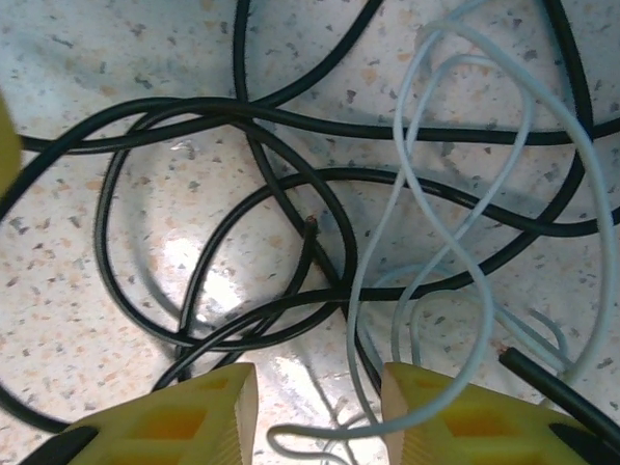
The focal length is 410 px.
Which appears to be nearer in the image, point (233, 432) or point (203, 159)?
point (233, 432)

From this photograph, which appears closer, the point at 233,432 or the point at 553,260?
the point at 233,432

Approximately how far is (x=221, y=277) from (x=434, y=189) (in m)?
0.062

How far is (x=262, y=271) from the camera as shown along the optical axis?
0.113 metres

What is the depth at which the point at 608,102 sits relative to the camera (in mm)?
97

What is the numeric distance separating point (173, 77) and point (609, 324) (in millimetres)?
131

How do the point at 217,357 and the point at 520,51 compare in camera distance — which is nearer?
the point at 520,51

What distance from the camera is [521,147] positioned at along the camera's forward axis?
101 millimetres

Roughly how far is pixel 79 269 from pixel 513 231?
0.398 feet

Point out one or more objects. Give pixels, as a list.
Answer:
- black cable [188,128]
- white cable [467,261]

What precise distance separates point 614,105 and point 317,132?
0.073 metres

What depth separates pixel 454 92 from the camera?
100 mm

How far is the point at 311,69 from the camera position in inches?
4.05

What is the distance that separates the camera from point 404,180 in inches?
4.04

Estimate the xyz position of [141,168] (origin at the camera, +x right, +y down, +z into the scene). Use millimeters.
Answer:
(-46, -18, 111)

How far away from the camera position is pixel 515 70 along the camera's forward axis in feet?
0.322

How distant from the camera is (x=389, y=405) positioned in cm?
8.4

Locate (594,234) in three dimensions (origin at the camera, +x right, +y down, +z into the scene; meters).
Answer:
(0.073, 0.000, 0.103)
